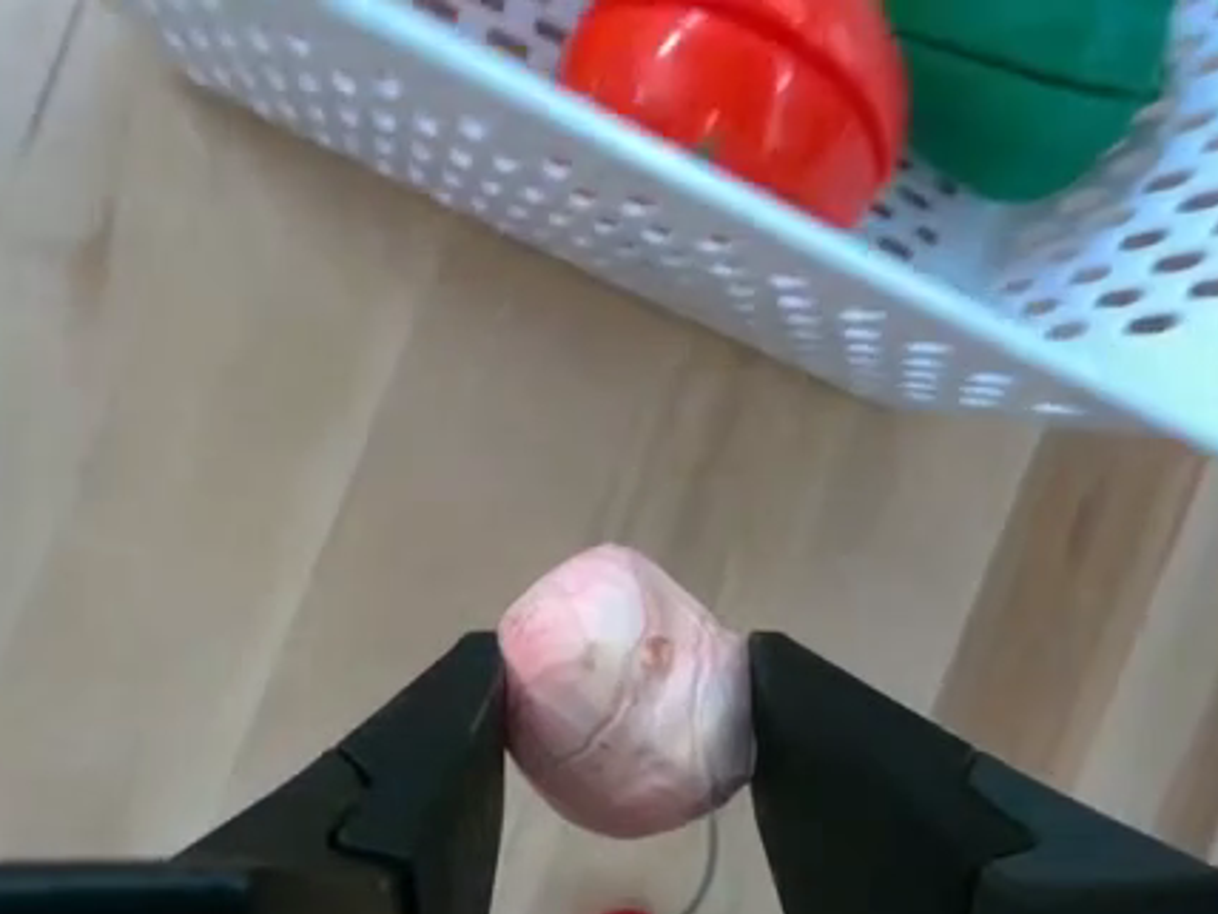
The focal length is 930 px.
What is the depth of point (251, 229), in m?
0.17
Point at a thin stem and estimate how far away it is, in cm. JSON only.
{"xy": [710, 867], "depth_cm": 19.5}
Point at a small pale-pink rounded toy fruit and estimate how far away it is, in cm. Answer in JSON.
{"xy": [618, 693], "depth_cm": 9.3}
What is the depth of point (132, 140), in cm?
16.1
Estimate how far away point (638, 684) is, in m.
0.09
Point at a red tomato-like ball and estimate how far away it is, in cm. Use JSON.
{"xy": [758, 83], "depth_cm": 12.5}
